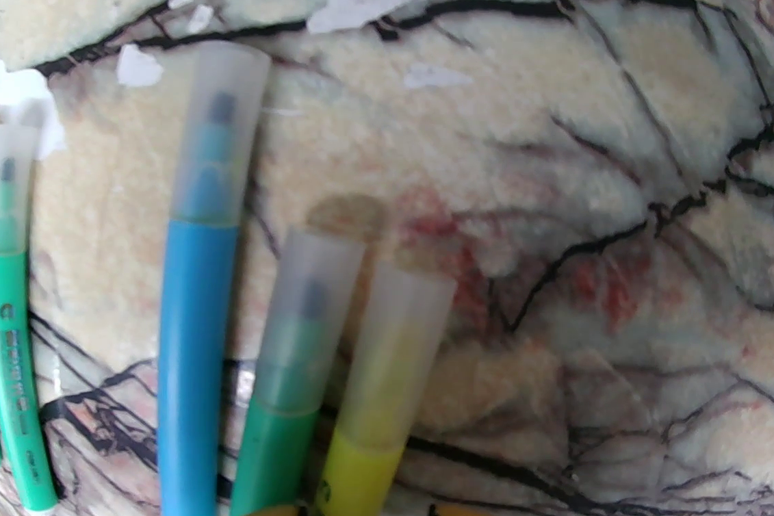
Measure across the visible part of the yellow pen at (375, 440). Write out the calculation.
Actual size: about 1.5 cm
Opposite edges: (333, 429), (405, 449)
Size in the image = sqrt((405 - 333)^2 + (449 - 429)^2) = 75 px
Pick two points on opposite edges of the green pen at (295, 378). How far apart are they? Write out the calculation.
Actual size: about 1.5 cm
Opposite edges: (255, 369), (325, 385)
Size in the image = sqrt((325 - 255)^2 + (385 - 369)^2) = 72 px
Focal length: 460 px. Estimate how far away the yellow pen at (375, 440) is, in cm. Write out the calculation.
Depth = focal length * actual size / size in the image = 460 * 1.5 / 75 = 9.2 cm
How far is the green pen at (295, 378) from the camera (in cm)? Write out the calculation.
Depth = focal length * actual size / size in the image = 460 * 1.5 / 72 = 9.6 cm
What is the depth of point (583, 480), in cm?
9.4
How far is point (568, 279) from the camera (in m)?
0.088
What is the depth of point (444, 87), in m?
0.086
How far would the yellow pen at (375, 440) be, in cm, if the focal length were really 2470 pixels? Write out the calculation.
Depth = focal length * actual size / size in the image = 2470 * 1.5 / 75 = 49.4 cm
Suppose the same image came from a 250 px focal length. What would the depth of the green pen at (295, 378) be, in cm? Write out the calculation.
Depth = focal length * actual size / size in the image = 250 * 1.5 / 72 = 5.2 cm
